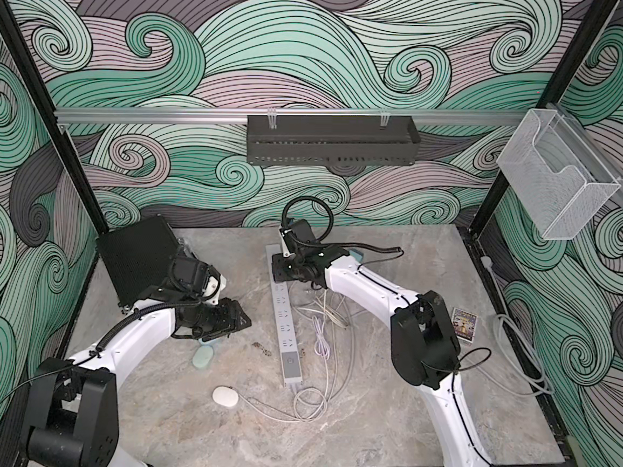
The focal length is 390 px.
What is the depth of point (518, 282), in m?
1.074
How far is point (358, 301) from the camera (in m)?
0.691
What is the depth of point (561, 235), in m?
0.828
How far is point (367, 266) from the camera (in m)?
0.701
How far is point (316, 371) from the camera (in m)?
0.935
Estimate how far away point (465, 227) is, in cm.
126.3
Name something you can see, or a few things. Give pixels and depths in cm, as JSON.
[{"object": "grey cable right edge", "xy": [521, 364], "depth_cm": 96.1}, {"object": "lavender coiled cable", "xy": [321, 345], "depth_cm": 95.5}, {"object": "white earbud case", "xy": [225, 396], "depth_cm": 87.6}]
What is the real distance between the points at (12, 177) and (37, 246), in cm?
17.1
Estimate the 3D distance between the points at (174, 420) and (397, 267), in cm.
72.3
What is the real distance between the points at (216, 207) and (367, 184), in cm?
46.9
